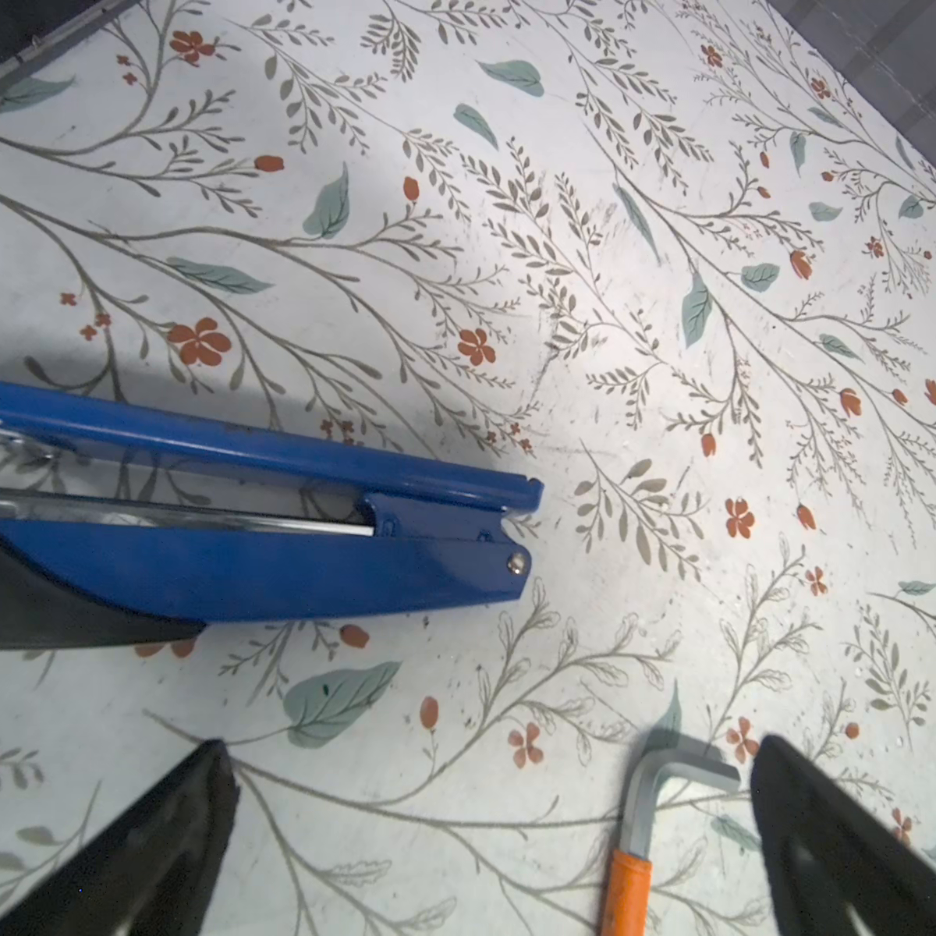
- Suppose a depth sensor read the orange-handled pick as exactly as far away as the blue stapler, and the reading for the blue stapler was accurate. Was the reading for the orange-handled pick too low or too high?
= too low
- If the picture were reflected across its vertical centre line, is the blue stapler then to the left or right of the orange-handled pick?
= right
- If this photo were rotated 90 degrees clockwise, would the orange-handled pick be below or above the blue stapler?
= below
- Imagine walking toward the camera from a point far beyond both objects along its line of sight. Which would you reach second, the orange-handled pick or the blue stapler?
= the blue stapler
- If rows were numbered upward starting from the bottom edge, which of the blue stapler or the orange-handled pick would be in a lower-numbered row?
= the orange-handled pick
